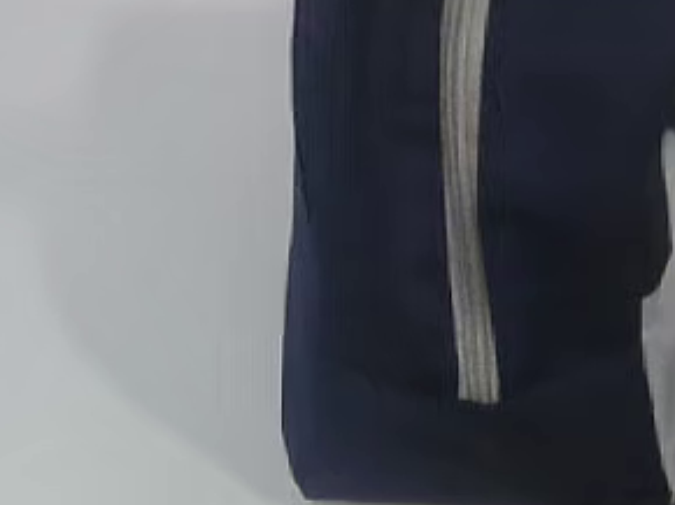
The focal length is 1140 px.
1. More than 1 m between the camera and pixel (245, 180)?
No
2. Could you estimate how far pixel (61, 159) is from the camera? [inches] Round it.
Roughly 23 in
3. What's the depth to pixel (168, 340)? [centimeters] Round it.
Roughly 49 cm
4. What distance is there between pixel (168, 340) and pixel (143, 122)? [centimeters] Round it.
Roughly 15 cm
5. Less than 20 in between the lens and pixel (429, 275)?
Yes
